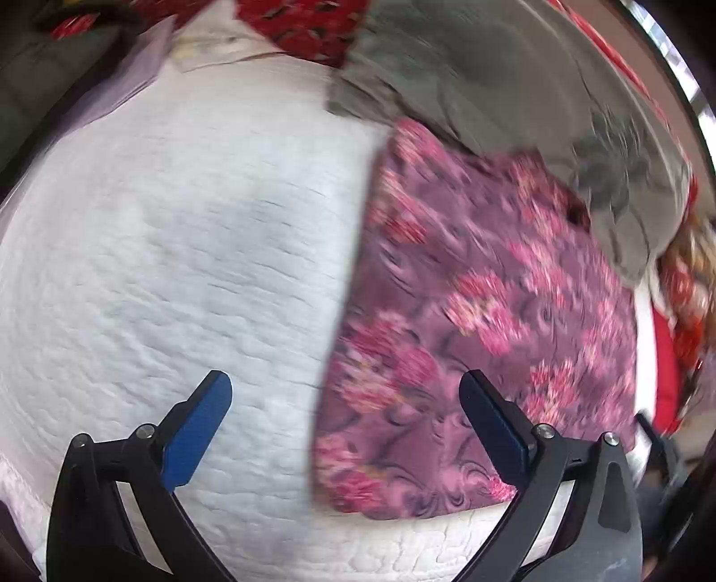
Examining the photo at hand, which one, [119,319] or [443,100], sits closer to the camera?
[119,319]

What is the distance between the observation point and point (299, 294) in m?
0.15

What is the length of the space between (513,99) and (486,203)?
0.15 metres

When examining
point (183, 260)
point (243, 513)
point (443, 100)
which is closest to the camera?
point (243, 513)

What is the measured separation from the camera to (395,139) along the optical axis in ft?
0.67

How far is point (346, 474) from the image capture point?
0.11m

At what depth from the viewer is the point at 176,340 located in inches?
4.65

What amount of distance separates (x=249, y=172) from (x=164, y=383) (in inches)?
5.75

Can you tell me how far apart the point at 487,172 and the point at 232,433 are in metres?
0.29

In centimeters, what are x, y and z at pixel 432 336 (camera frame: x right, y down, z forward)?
(4.7, 2.4, 14.8)

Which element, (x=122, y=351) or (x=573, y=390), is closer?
(x=122, y=351)

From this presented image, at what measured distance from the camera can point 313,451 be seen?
0.12 m

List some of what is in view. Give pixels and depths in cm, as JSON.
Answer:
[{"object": "white quilt", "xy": [179, 269], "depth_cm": 13.3}, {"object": "floral garment", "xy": [483, 323], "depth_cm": 16.1}, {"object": "grey pillow", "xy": [515, 90], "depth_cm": 19.3}]

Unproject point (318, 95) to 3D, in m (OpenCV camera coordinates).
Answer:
(-0.032, -0.213, 0.238)

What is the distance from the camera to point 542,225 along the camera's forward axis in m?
0.22

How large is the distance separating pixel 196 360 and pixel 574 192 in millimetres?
424

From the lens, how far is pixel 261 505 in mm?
99

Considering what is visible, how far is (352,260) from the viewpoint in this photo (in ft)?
0.54
